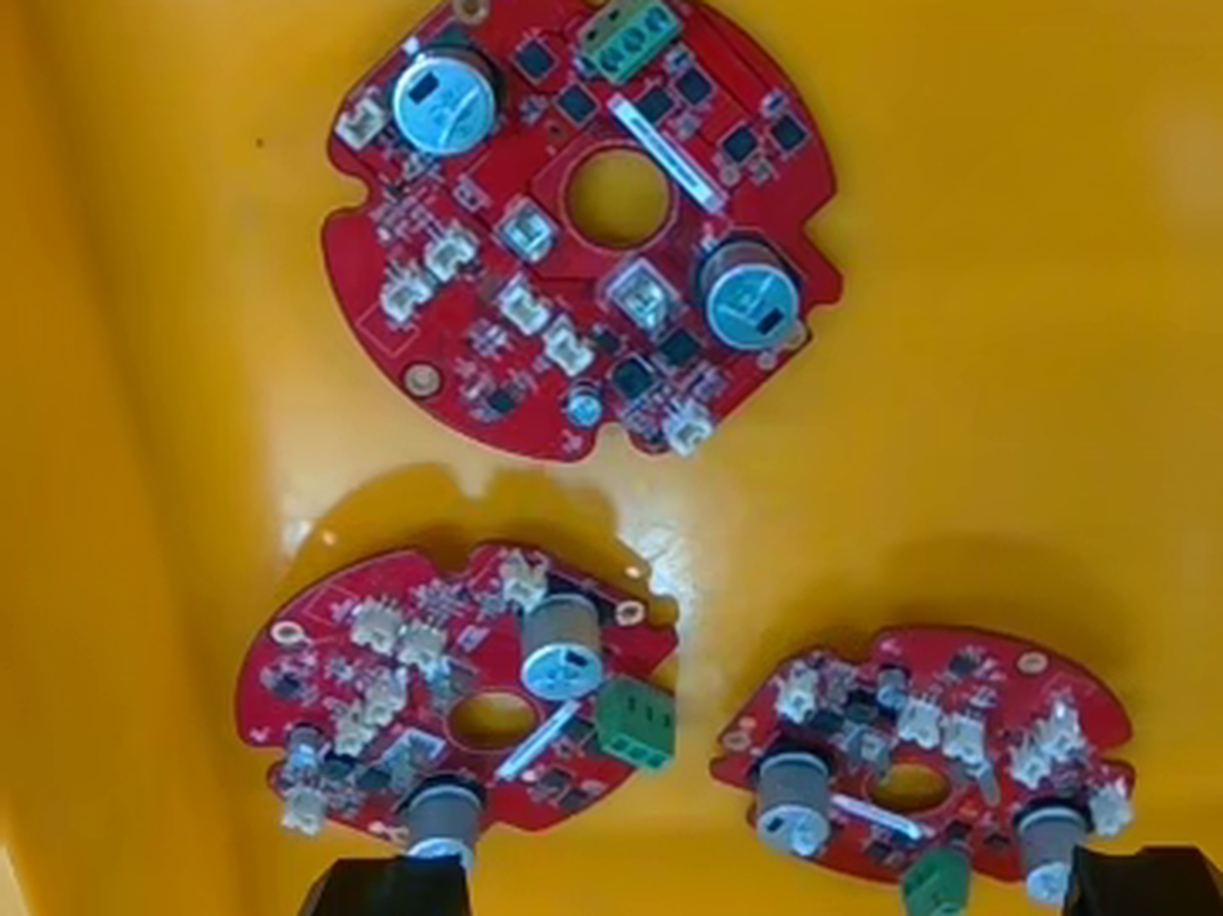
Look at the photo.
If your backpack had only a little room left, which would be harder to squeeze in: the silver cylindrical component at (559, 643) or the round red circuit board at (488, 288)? The round red circuit board.
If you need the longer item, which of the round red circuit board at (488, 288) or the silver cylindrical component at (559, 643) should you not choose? The silver cylindrical component.
